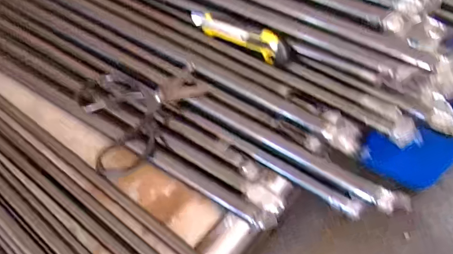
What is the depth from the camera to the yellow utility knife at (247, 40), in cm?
55.9
